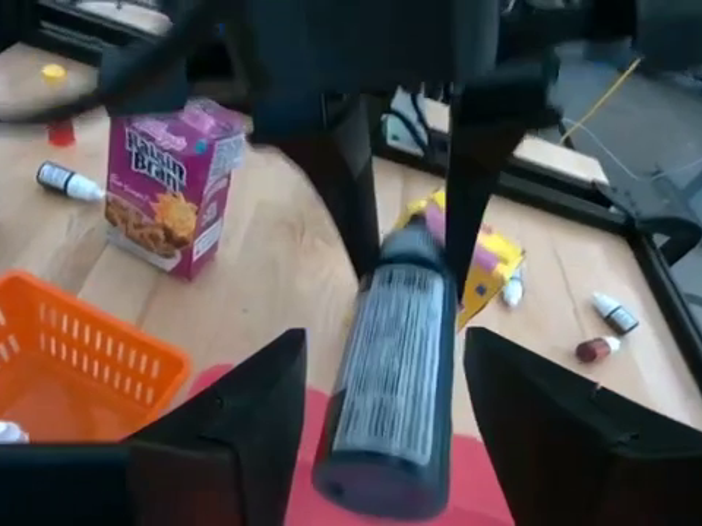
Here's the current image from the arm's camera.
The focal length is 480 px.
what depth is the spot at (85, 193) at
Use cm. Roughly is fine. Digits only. 36
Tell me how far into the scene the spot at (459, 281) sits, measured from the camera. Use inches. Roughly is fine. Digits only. 7
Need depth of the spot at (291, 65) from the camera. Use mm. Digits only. 87
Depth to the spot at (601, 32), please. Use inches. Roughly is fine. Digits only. 5
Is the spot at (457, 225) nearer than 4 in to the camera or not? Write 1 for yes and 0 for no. 0
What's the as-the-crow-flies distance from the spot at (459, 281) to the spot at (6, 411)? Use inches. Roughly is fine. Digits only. 10
